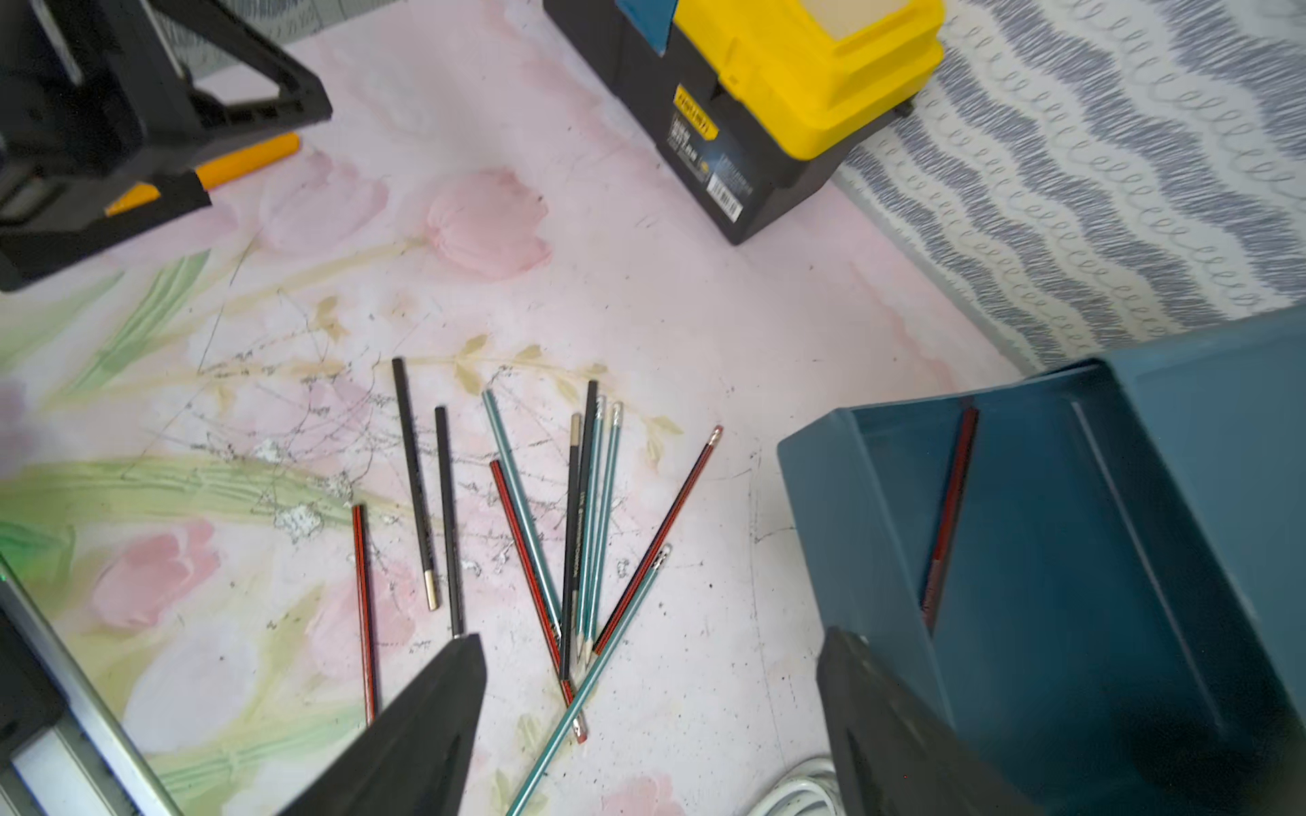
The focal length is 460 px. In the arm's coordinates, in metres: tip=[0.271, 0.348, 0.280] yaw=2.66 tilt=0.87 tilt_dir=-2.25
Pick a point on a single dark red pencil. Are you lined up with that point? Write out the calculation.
Single dark red pencil: at (951, 510)
Going straight down, the gripper lands at: (566, 615)
Offset right in the image ≈ 0.187 m
Offset up in the image ≈ 0.053 m
Image right, in the arm's axes = (cos(yaw), sin(yaw)) = (cos(2.66), sin(2.66)) = (-0.886, 0.463)
Image up, in the arm's axes = (-sin(yaw), cos(yaw)) = (-0.463, -0.886)
Move = offset right × image right + offset up × image up = 0.187 × (-0.886, 0.463) + 0.053 × (-0.463, -0.886) = (-0.190, 0.040) m
Target = tip + move = (0.271, 0.348) + (-0.190, 0.040) = (0.081, 0.388) m
Distance to move = √((-0.190)² + 0.040²) = 0.194 m
Lined up (within 0.02 m)? 0.194 ≥ 0.02, so no
